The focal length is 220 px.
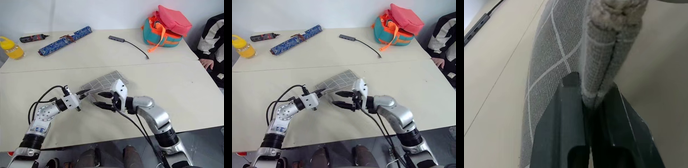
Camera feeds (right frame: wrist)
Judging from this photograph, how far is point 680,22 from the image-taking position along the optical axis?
0.440ft

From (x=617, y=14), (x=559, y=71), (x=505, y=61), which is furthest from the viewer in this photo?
(x=505, y=61)

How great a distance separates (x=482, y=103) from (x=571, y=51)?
197 millimetres

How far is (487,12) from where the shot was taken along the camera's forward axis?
550 millimetres

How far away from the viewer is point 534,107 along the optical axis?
12.2 centimetres

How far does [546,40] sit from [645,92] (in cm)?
6.2

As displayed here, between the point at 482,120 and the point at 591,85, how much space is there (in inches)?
8.38

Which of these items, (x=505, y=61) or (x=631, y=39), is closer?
(x=631, y=39)

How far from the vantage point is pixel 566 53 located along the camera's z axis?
0.11 meters

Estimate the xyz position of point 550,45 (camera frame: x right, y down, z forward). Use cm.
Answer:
(-1.4, -2.2, 12.2)

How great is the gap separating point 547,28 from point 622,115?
8.2 centimetres

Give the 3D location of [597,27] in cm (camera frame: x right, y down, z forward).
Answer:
(0.5, -1.4, 5.5)

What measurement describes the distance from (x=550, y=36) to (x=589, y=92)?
6.9 cm

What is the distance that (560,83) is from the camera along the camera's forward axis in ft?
0.25

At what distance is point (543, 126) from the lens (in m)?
0.06

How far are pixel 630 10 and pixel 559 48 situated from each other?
66mm

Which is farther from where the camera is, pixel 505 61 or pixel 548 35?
pixel 505 61

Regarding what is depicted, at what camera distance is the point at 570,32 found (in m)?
0.11

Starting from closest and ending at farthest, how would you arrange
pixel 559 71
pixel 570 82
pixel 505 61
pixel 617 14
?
1. pixel 617 14
2. pixel 570 82
3. pixel 559 71
4. pixel 505 61

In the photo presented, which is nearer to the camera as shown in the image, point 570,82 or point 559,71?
point 570,82

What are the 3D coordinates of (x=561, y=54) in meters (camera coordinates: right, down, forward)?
(-0.008, -0.015, 0.114)

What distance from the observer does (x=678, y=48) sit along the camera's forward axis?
125mm

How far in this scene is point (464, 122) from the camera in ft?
0.88
